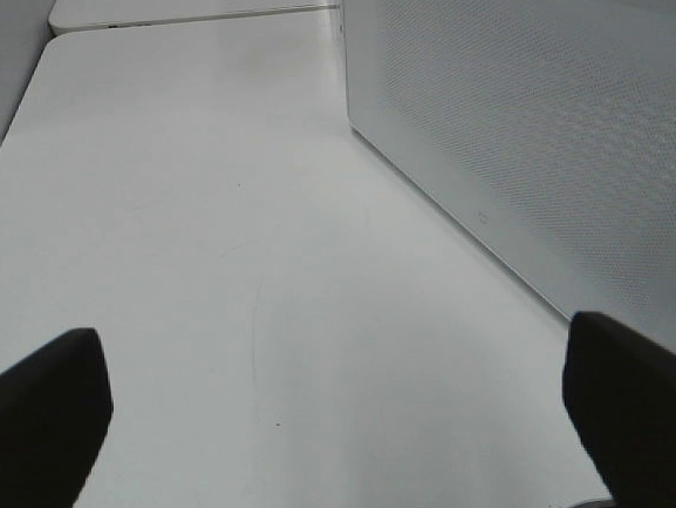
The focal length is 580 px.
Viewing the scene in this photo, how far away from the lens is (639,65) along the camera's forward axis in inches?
10.33

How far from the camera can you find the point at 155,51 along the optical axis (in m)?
0.654

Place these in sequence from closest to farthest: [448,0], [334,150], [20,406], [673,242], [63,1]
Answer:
[20,406] < [673,242] < [448,0] < [334,150] < [63,1]

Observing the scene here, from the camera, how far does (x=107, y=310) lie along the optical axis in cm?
44.5

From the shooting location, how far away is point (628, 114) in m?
0.280

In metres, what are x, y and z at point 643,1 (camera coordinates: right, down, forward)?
(0.131, -0.108, 0.246)

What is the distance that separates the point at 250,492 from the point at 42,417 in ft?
0.937

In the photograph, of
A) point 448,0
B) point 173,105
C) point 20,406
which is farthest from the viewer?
point 173,105

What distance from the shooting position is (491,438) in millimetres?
369

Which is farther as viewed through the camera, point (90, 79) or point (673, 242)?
point (90, 79)

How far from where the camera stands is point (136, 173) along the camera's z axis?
53.4 centimetres

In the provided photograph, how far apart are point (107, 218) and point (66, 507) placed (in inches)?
16.93

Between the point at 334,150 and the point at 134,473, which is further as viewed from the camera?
the point at 334,150

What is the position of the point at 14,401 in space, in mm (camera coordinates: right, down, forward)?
(-50, 23, 90)

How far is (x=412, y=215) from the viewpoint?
48.3 cm

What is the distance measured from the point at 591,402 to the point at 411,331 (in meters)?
0.305

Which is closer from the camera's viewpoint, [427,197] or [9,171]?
[427,197]

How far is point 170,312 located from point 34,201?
0.622 ft

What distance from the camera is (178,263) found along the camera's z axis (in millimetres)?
468

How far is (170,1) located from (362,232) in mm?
447

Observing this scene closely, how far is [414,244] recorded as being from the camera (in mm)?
465

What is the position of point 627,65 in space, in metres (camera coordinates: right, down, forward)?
(0.134, -0.088, 0.268)

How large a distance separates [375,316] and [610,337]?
32.3 centimetres
